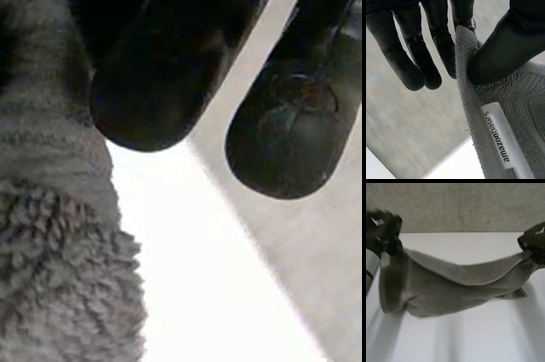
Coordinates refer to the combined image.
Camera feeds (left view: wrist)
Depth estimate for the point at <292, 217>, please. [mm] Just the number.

713

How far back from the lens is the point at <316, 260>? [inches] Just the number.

27.9

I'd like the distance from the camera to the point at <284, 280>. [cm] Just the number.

72.6

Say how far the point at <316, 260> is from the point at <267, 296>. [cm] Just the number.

5.5

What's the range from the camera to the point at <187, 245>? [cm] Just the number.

65.9

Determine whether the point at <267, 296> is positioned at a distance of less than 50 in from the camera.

Yes.

